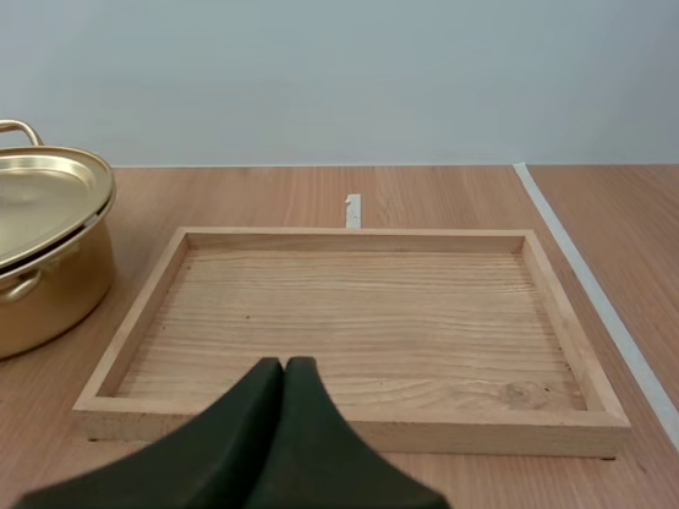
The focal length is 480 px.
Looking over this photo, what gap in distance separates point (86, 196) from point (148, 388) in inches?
5.28

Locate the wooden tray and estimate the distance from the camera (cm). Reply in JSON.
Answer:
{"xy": [349, 319], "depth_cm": 29.3}

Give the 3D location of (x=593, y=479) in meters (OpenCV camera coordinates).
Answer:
(0.117, 0.103, 0.218)

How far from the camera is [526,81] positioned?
42.0 centimetres

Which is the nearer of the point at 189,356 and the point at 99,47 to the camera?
the point at 189,356

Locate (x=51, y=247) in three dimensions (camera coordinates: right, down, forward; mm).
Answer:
(-158, -4, 260)

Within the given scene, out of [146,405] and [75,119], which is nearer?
[146,405]

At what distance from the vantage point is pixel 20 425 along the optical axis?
250 millimetres

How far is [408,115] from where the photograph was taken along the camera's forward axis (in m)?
0.445

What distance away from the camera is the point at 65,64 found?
431mm

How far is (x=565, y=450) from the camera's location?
22.4 centimetres

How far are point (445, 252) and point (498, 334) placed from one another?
0.268 feet

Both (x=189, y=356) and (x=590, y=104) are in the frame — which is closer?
(x=189, y=356)

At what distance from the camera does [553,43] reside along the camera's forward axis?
0.400 m

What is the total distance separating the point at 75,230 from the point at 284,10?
0.250 metres

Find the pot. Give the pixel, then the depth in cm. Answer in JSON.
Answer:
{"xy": [18, 283], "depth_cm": 25.3}

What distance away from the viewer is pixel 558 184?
0.437 m

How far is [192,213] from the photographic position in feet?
1.362

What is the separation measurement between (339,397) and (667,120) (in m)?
0.410
